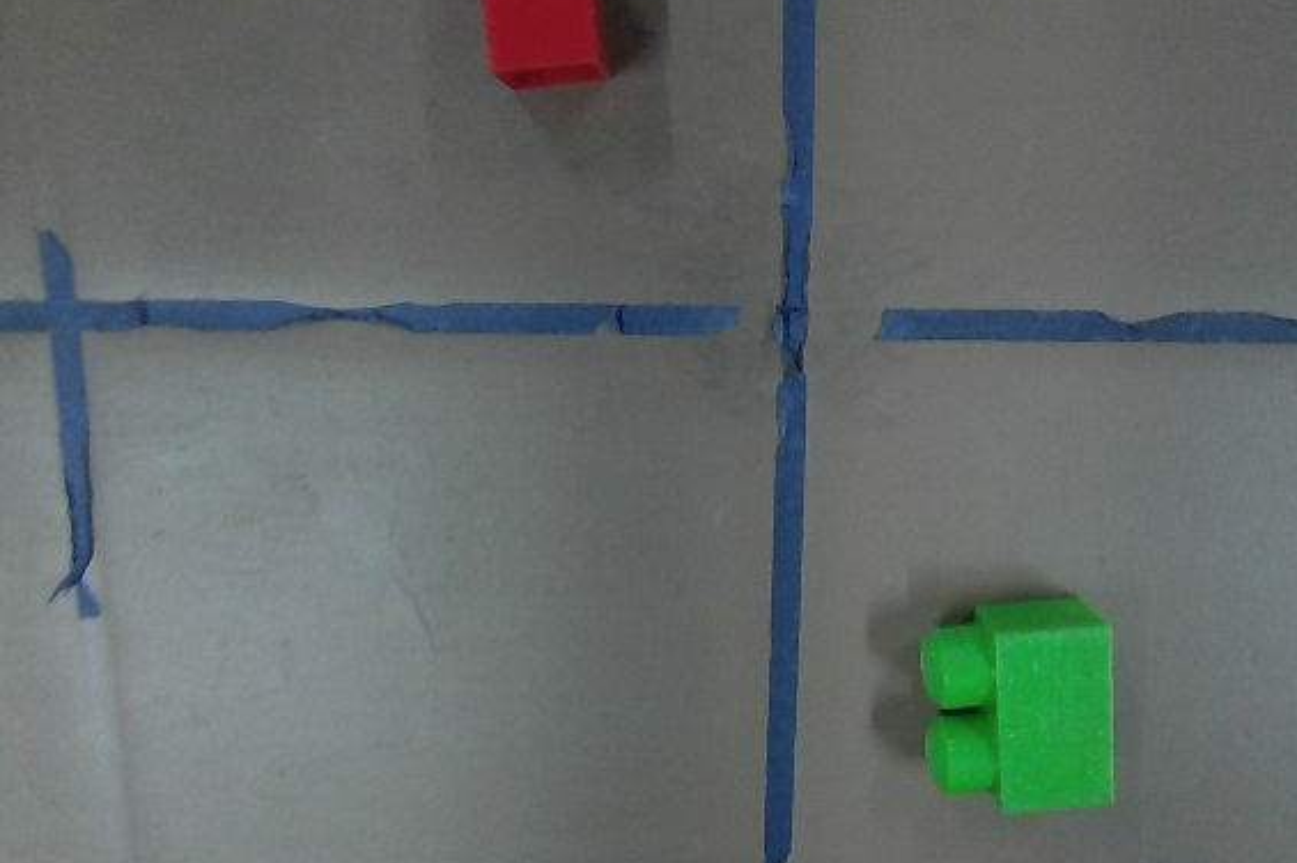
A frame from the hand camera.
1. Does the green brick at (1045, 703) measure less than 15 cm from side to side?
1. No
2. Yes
2
